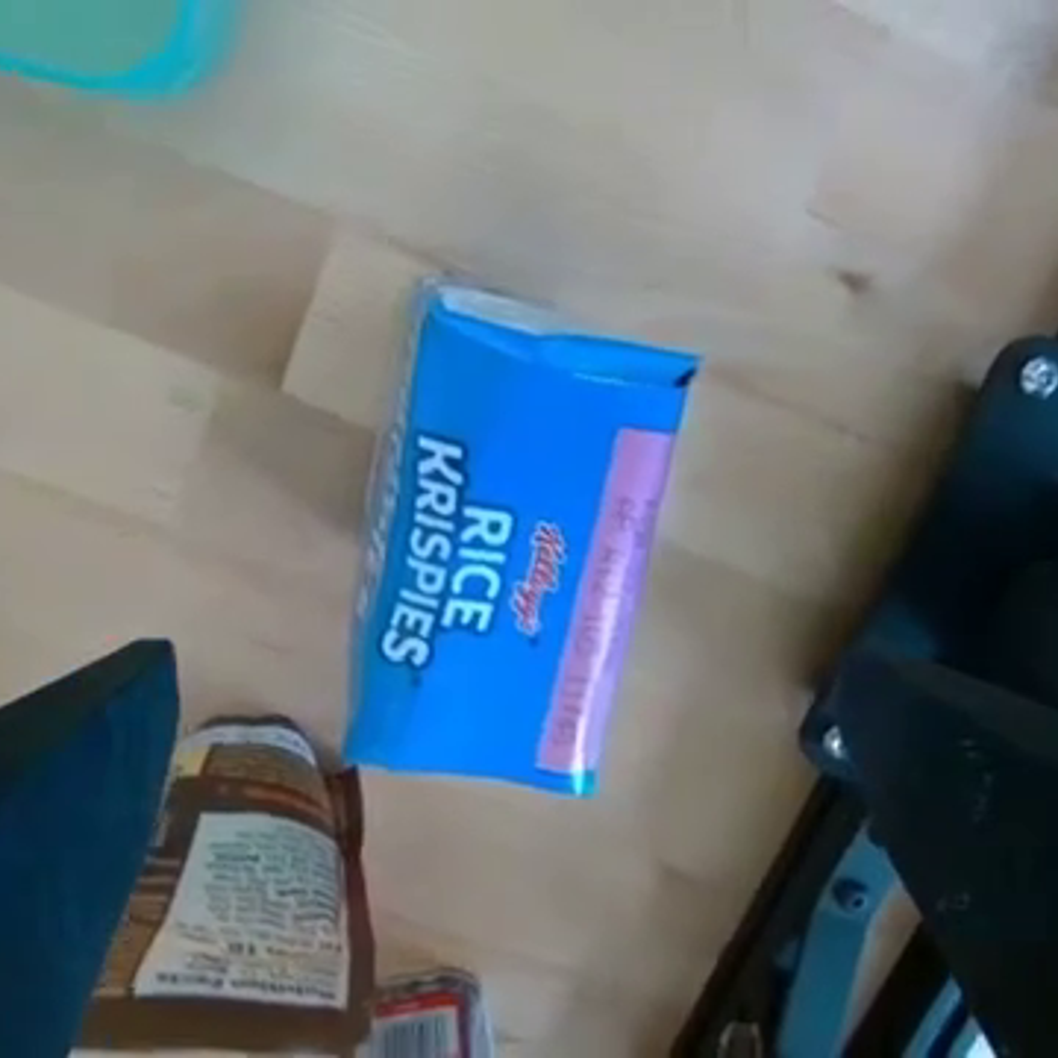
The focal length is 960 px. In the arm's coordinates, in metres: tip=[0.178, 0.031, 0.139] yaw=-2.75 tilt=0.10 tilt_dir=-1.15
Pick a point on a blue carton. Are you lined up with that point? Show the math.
Blue carton: pixel (524, 454)
Going straight down, the gripper lands at: (504, 598)
Gap right in the picture ≈ 0.002 m
Gap up in the picture ≈ 0.022 m
Picture right, in the arm's axes = (cos(yaw), sin(yaw)) = (cos(-2.75), sin(-2.75)) = (-0.924, -0.382)
Picture up, in the arm's axes = (-sin(yaw), cos(yaw)) = (0.382, -0.924)
Move = gap right × picture right + gap up × picture up = 0.002 × (-0.924, -0.382) + 0.022 × (0.382, -0.924) = (0.007, -0.021) m
Target = tip + move = (0.178, 0.031) + (0.007, -0.021) = (0.185, 0.010) m
Length of the move = √(0.007² + (-0.021)²) = 0.022 m
Lined up (within 0.02 m)? 0.022 ≥ 0.02, so no
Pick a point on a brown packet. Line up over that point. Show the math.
Brown packet: pixel (242, 956)
Going straight down, the gripper lands at: (504, 598)
Gap right in the picture ≈ -0.048 m
Gap up in the picture ≈ -0.087 m
Picture right, in the arm's axes = (cos(yaw), sin(yaw)) = (cos(-2.75), sin(-2.75)) = (-0.924, -0.382)
Picture up, in the arm's axes = (-sin(yaw), cos(yaw)) = (0.382, -0.924)
Move = gap right × picture right + gap up × picture up = -0.048 × (-0.924, -0.382) + (-0.087) × (0.382, -0.924) = (0.011, 0.099) m
Target = tip + move = (0.178, 0.031) + (0.011, 0.099) = (0.189, 0.130) m
Length of the move = √(0.011² + 0.099²) = 0.100 m
Lined up to begin with (within 0.02 m)? 0.100 ≥ 0.02, so no
